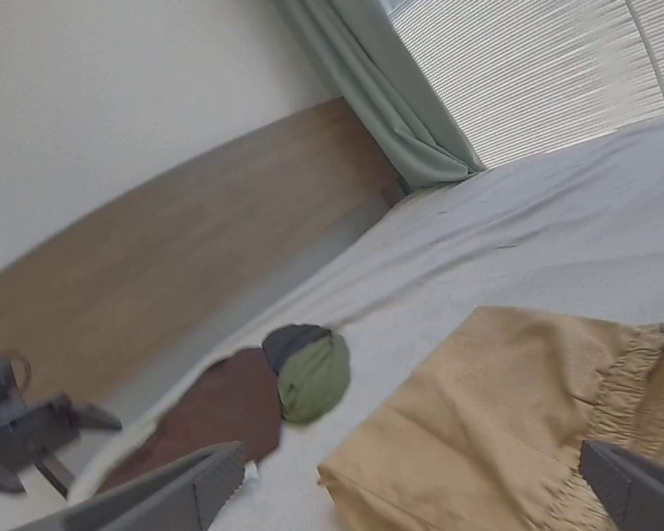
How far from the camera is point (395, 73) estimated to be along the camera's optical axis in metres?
1.133

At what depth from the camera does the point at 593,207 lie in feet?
1.543

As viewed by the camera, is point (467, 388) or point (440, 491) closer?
point (440, 491)

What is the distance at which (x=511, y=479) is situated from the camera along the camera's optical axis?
165 millimetres

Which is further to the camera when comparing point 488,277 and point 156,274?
point 156,274

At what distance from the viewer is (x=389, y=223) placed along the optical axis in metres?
1.131

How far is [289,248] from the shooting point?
115.1 cm

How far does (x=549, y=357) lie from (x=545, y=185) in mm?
583

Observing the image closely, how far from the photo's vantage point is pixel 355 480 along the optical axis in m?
0.252

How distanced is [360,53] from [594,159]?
86.1 cm

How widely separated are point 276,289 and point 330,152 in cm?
52.8

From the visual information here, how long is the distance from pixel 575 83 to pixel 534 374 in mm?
1048

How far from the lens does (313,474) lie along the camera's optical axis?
0.352m

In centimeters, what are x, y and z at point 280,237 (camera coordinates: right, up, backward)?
(-16.0, 8.5, -114.3)

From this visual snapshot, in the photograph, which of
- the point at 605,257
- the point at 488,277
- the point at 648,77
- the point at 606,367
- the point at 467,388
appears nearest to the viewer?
the point at 606,367

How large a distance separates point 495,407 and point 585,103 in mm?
1076

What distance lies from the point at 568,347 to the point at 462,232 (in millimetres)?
503

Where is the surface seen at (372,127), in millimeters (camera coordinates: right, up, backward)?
(131, 491, -1250)

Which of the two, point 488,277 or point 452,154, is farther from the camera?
point 452,154

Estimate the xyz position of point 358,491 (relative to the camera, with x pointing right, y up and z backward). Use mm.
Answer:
(14, -165, -242)

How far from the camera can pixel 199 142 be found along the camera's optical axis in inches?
42.77

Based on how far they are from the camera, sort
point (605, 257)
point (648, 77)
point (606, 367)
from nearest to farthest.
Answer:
point (606, 367) → point (605, 257) → point (648, 77)

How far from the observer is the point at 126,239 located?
3.020 feet
